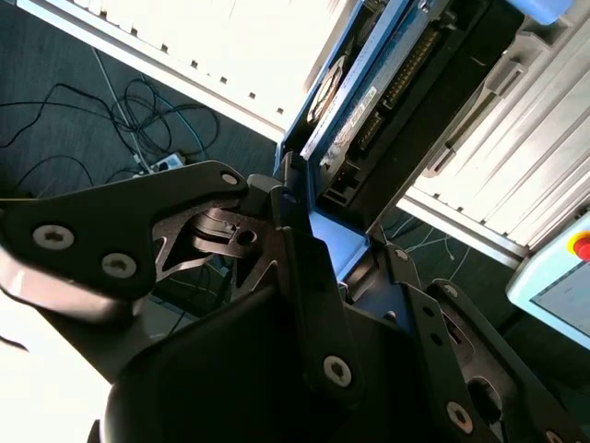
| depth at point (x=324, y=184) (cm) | 13.9 |
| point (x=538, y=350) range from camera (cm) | 170.7 |
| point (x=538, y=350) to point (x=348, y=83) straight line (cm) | 204.5 |
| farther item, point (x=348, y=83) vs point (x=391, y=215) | point (x=391, y=215) |
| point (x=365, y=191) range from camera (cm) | 13.7 |
